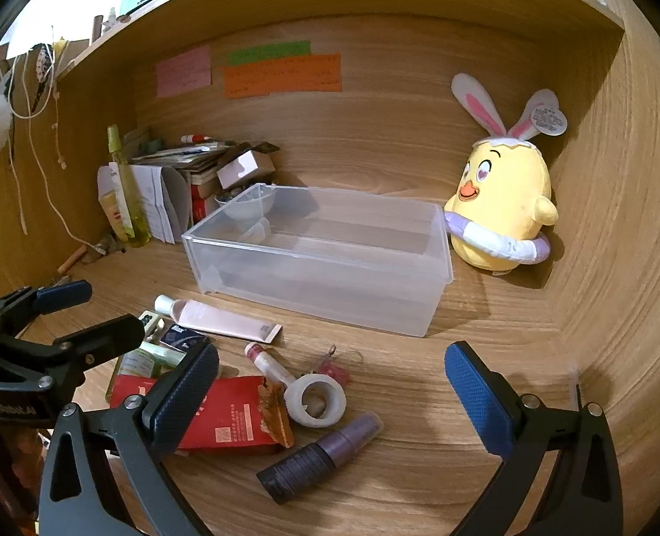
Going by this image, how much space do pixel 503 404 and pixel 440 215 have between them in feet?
0.864

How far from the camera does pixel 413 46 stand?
281mm

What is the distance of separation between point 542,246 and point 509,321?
95mm

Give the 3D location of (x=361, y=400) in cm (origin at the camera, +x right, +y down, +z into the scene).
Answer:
(2.4, 10.3, 19.0)

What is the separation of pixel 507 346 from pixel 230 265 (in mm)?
291

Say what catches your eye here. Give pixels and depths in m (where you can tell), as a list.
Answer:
- red pouch [222,420]: 0.147 m
- empty clear plastic bin [318,263]
- yellow chick plush [505,211]: 0.245 m
- pink tube [214,317]: 0.247 m
- dark purple bottle [323,457]: 0.133 m
- tape roll [316,400]: 0.177 m

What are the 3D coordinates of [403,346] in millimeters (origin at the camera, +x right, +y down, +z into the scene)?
(67, 72, 232)

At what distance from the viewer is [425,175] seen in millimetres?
397

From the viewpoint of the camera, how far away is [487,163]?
0.855ft

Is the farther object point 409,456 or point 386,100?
point 386,100

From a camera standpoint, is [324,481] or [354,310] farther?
[354,310]

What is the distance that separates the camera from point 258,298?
27.5cm

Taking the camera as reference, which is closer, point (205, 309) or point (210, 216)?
point (205, 309)

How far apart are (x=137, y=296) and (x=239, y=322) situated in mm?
169

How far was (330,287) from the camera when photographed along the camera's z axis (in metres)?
0.234

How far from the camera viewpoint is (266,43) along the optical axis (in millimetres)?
316

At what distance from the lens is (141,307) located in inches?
10.57

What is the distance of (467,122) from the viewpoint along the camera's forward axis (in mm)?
327
